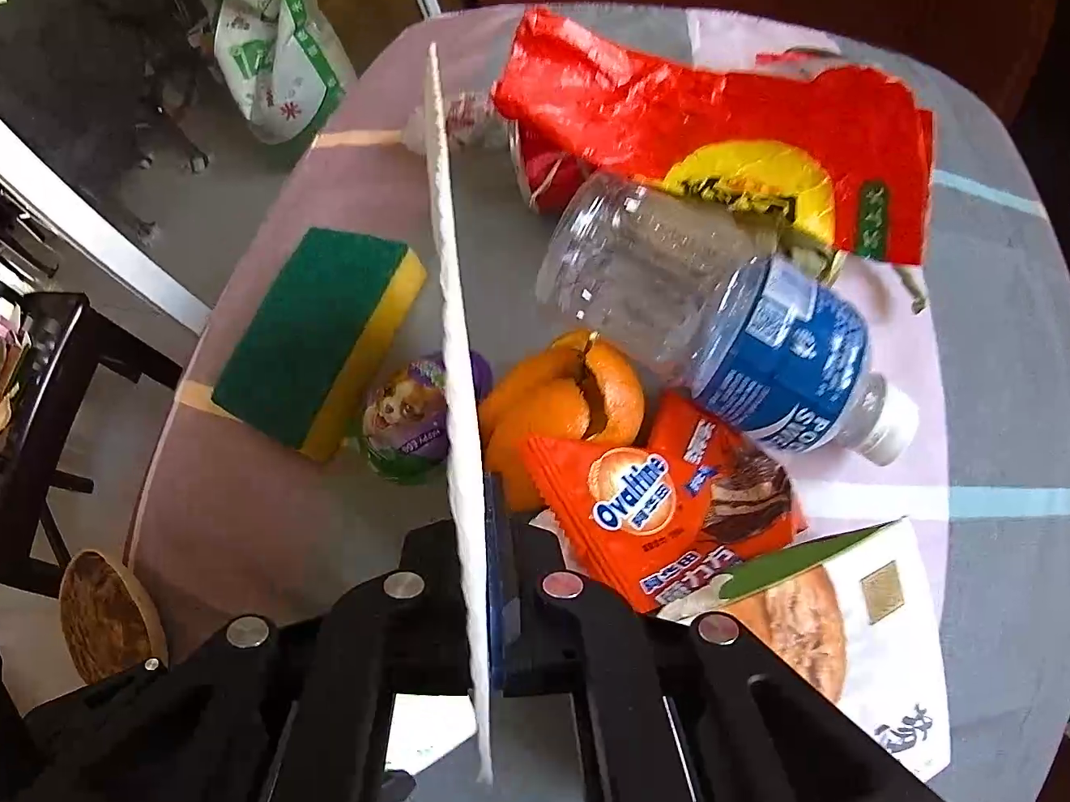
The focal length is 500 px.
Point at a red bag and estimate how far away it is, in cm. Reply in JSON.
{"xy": [713, 118], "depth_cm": 18.3}
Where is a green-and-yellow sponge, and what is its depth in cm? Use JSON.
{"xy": [316, 337], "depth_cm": 22.9}
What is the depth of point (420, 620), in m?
0.074
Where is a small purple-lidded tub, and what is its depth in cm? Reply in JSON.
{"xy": [405, 418], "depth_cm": 20.5}
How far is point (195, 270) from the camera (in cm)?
112.3
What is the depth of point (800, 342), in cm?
13.4
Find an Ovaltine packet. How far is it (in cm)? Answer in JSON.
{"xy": [656, 499], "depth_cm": 14.8}
